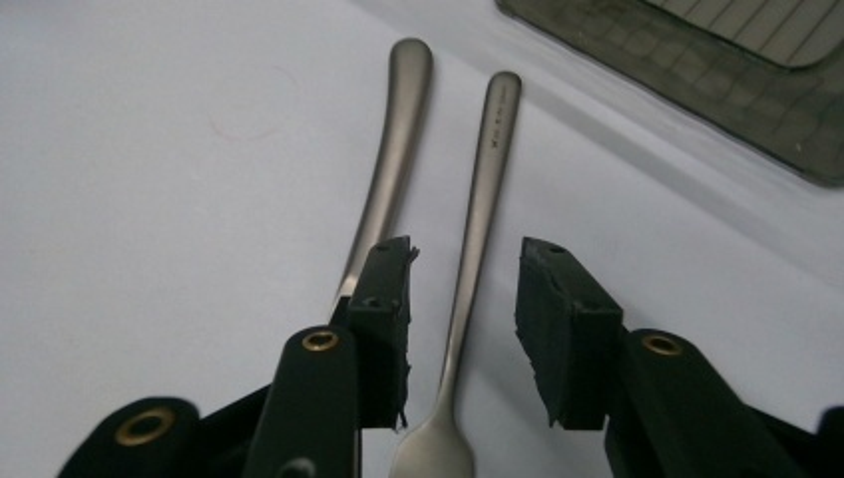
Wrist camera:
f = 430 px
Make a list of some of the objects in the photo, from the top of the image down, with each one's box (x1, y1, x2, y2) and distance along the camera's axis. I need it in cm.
1. gray plastic tray: [498, 0, 844, 185], 12.7 cm
2. metal spoon: [336, 38, 432, 299], 17.4 cm
3. metal spoon: [390, 72, 522, 478], 12.2 cm

